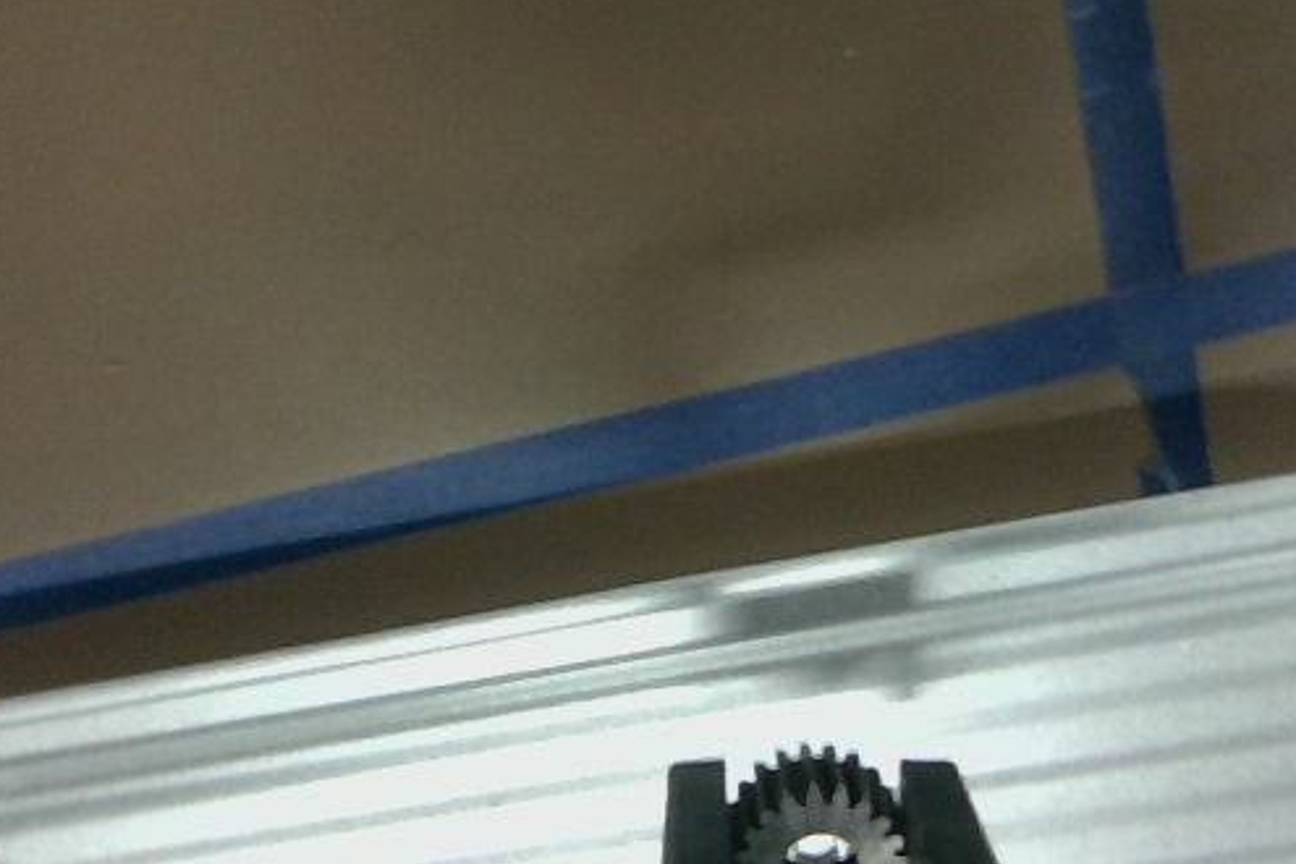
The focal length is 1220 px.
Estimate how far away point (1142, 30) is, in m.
0.15
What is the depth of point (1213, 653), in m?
0.17
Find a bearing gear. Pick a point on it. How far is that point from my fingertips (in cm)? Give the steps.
Where the fingertips would meet: pixel (812, 841), depth: about 16.0 cm
Bearing gear: pixel (818, 849), depth: about 14.0 cm
Forward = object depth - fingertip depth = 14.0 - 16.0 = -2.0 cm
Right of the fingertips: about -0.1 cm
Down from the fingertips: about -0.6 cm
Straight-line distance = sqrt(forward^2 + right^2 + down^2) = sqrt((-2.0)^2 + (-0.1)^2 + (-0.6)^2) = 2.1 cm
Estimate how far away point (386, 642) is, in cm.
17.3
